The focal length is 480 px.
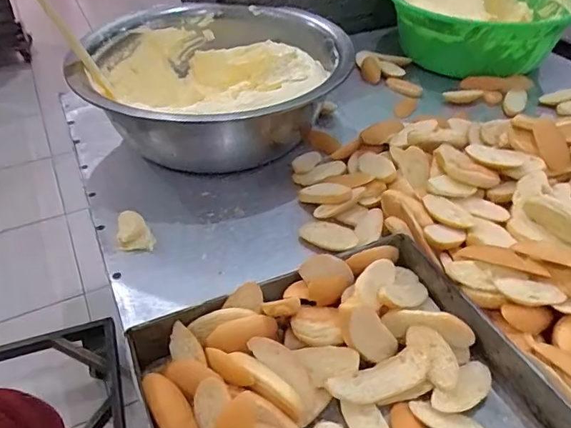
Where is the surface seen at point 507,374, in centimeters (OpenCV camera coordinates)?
(23.4, 16.9, 51.1)

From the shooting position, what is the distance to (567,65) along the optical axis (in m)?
1.082

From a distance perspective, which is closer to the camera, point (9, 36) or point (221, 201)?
point (221, 201)

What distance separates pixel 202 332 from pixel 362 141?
1.482ft

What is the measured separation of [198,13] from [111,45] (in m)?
0.201

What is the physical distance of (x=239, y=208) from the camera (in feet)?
2.425

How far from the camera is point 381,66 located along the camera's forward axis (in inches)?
42.14

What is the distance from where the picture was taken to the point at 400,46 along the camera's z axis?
1.216 meters

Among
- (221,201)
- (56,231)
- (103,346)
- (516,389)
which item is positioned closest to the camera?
(516,389)

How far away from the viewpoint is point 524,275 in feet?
1.843

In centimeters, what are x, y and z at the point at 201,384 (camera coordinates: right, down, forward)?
(-8.3, 16.7, 46.5)

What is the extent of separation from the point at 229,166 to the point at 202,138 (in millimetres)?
69

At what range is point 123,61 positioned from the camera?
918 mm

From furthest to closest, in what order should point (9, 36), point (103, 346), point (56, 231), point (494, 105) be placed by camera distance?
1. point (9, 36)
2. point (56, 231)
3. point (103, 346)
4. point (494, 105)

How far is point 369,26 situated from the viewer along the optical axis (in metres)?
1.298

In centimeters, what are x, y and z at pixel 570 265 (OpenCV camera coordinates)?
(32.4, 5.9, 55.6)

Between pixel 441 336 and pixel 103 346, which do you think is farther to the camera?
pixel 103 346

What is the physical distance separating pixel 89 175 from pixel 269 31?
452mm

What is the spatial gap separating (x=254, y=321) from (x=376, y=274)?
150mm

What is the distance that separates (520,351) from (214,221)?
1.411ft

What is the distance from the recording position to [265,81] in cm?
78.6

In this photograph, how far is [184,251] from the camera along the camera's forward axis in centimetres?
67.8

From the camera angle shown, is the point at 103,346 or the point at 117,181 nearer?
the point at 117,181
